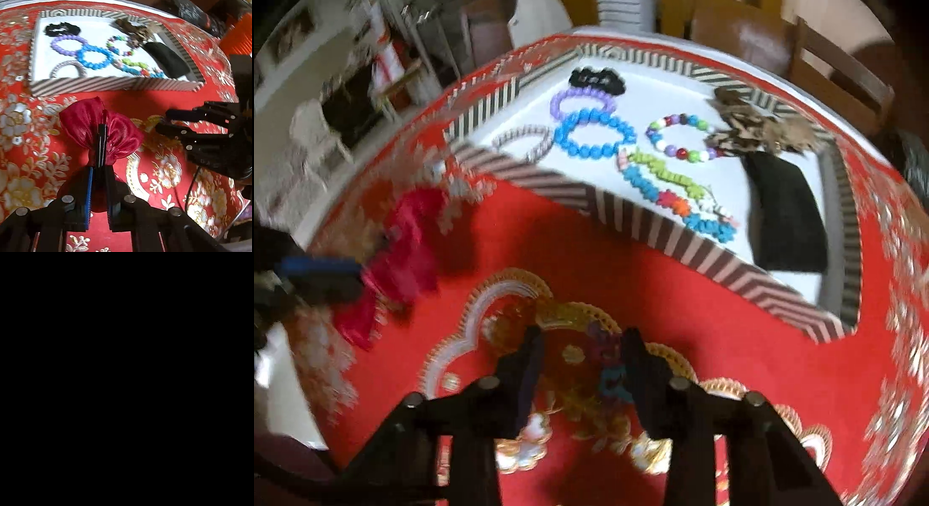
- the striped tray at pixel (114, 86) range from camera: 21.6 cm
- depth reading for the shiny red satin drawstring pouch at pixel (79, 123): 13.0 cm
- Euclidean distance the spot at pixel (127, 120) to the red floral tablecloth at pixel (2, 139): 15.7 cm
- distance from camera to the spot at pixel (23, 29): 22.5 cm
- distance from camera to the spot at pixel (29, 20): 24.4 cm
- the shiny red satin drawstring pouch at pixel (79, 123) → the striped tray at pixel (114, 86) length: 10.6 cm
- farther item, the spot at pixel (50, 23) vs the red floral tablecloth at pixel (2, 139): The spot at pixel (50, 23)
